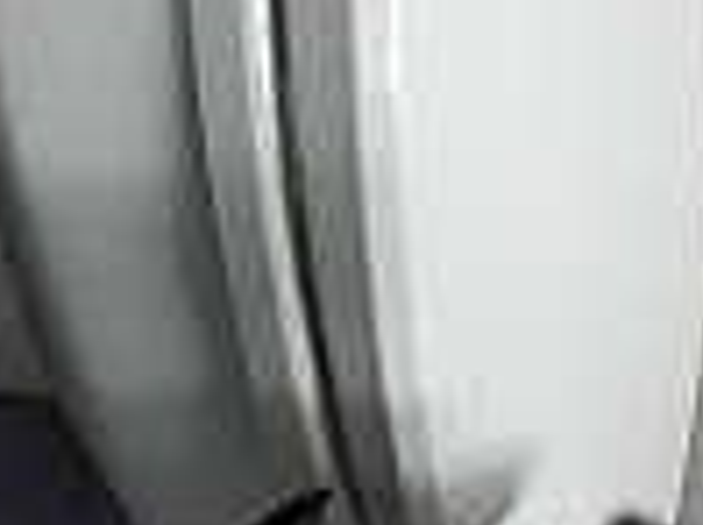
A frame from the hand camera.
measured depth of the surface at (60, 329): 6.1 in.
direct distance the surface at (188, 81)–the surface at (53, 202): 1.7 in.
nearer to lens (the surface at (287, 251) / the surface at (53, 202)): The surface at (287, 251).
